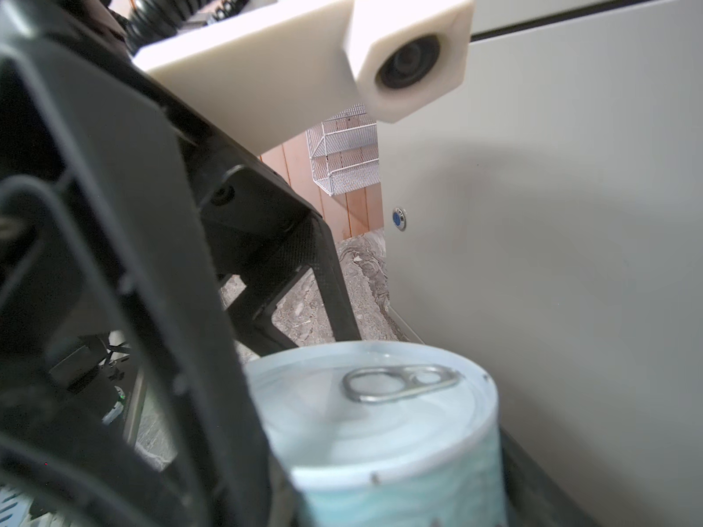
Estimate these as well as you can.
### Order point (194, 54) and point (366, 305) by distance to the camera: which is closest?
For point (194, 54) versus point (366, 305), closer to the camera is point (194, 54).

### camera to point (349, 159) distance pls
The scene depth at point (349, 159) is 630 millimeters.

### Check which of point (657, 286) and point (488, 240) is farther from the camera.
Comparing point (488, 240) and point (657, 286), the more distant object is point (488, 240).

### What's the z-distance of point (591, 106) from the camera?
The distance between the lens and point (591, 106) is 147 millimeters.

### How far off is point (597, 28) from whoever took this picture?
In camera coordinates, point (597, 28) has a depth of 136 millimeters.

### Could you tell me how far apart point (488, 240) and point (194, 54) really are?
The distance from point (488, 240) to point (194, 54) is 223 millimeters.

